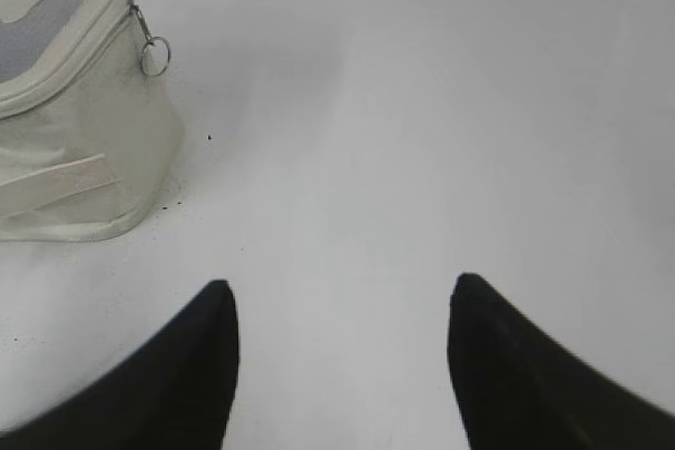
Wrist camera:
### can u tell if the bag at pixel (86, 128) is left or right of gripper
Left, no doubt.

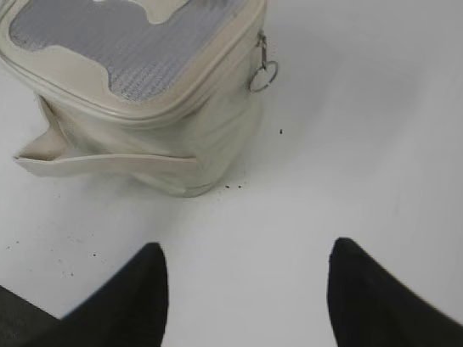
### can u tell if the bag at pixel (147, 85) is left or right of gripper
Left, no doubt.

